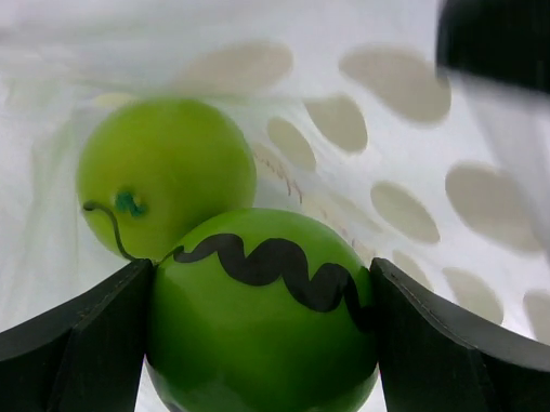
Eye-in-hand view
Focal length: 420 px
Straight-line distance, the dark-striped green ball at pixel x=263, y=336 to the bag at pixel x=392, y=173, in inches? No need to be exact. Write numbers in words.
Seven inches.

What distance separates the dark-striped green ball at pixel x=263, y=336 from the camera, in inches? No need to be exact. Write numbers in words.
Four inches.

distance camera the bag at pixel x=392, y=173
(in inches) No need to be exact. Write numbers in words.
Ten inches.

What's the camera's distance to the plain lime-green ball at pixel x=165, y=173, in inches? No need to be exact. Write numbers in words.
Six inches.

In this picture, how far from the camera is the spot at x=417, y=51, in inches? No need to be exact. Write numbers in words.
Ten inches.

